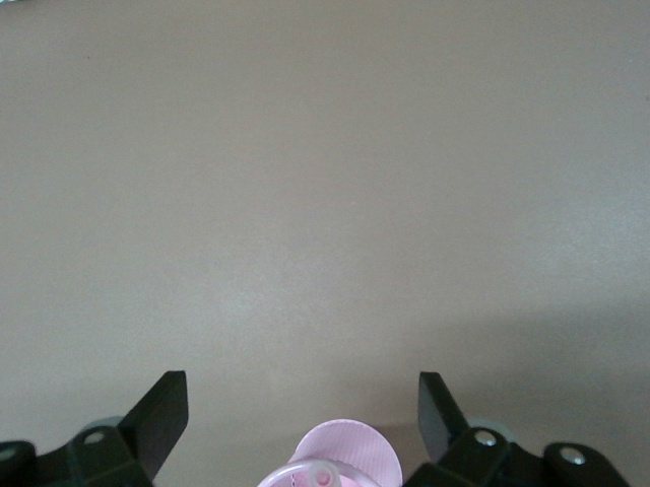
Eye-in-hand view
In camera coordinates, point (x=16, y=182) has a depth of 14.9 inches.
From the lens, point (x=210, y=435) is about 12.2 inches away.
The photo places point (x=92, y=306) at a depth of 13.5 inches.
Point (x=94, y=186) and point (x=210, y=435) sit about 9.7 inches from each other.
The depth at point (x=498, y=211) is 11.8 inches.
